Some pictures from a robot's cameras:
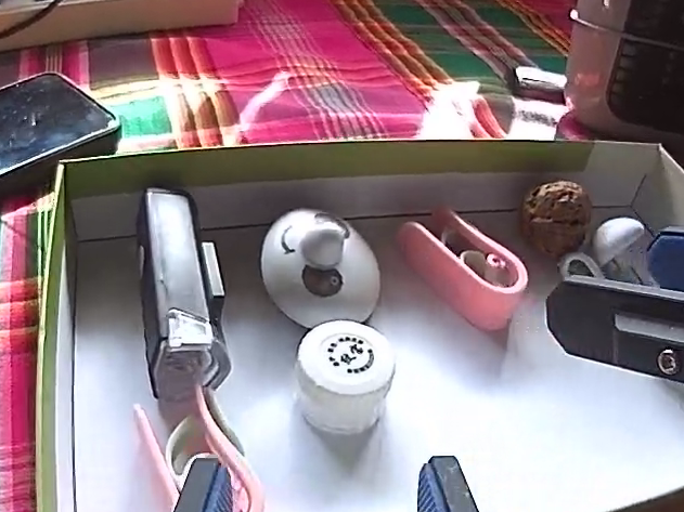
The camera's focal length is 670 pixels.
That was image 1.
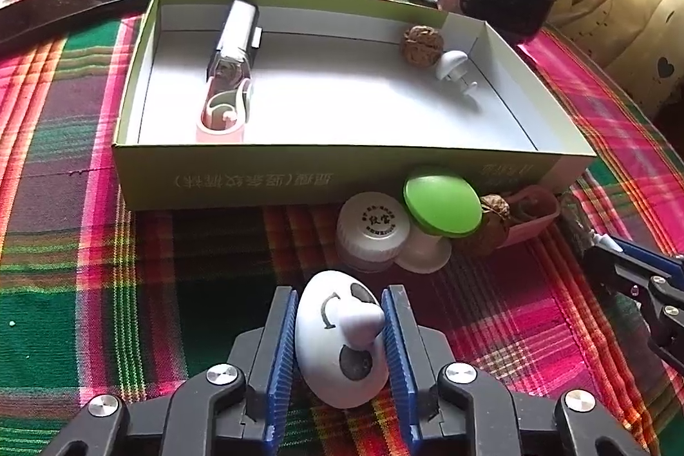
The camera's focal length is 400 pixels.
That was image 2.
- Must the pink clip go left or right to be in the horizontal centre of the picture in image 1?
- Left.
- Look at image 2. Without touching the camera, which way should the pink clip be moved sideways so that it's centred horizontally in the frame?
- Right.
